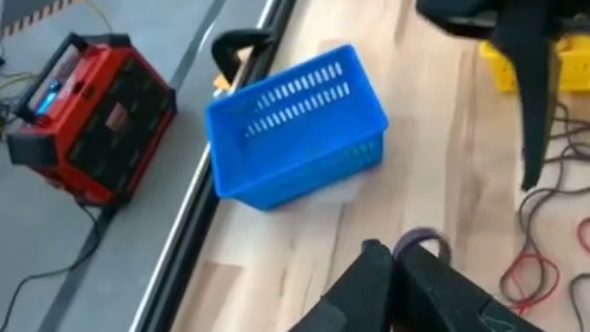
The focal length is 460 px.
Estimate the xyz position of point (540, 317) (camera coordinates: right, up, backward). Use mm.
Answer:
(168, -104, -290)

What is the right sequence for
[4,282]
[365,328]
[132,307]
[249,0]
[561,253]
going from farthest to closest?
1. [249,0]
2. [4,282]
3. [132,307]
4. [561,253]
5. [365,328]

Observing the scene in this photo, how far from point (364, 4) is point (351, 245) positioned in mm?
305

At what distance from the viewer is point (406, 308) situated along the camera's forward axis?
3.40 inches

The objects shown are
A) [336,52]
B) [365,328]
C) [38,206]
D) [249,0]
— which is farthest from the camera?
[249,0]

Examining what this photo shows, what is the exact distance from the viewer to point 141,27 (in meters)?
2.351

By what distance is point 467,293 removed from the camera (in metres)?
0.072

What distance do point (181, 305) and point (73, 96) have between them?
1.295 metres

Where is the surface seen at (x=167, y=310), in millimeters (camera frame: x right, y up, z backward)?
(-106, -122, -396)

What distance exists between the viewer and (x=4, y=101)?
7.933ft

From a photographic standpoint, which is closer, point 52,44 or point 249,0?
point 249,0

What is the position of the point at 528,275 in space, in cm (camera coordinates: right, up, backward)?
(16.9, -7.9, -30.8)

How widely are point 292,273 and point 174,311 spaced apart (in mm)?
108

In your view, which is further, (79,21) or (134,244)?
(79,21)

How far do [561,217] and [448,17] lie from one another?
0.655 ft

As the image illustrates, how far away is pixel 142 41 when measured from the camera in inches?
89.79

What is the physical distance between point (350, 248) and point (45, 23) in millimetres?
2879

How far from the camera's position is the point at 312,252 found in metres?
0.386

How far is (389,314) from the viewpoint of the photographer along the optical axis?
7.0cm

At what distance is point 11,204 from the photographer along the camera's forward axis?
195.4 centimetres

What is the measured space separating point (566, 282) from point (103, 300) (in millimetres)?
1487

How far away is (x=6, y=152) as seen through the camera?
2.174 m

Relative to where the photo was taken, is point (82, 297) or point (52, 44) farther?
point (52, 44)
